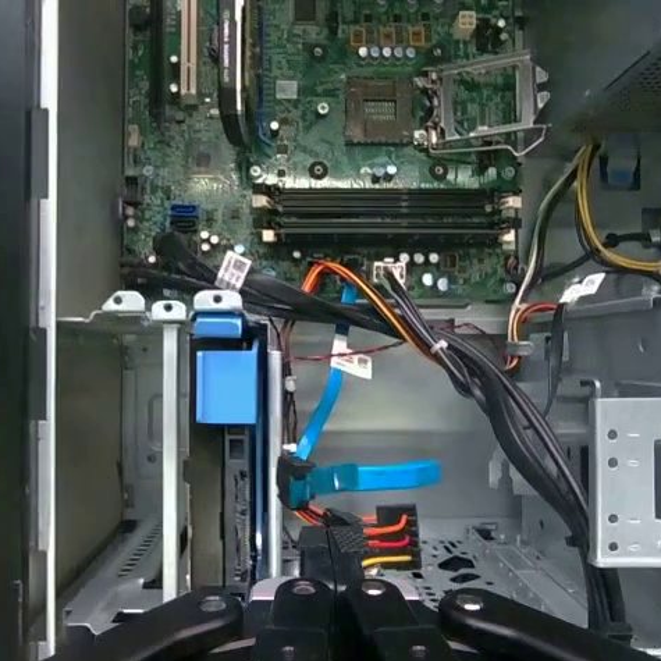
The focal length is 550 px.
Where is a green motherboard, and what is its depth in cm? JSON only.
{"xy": [329, 177], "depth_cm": 34.3}
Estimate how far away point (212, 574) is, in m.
0.203
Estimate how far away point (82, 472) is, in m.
0.273
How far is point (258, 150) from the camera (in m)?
0.343
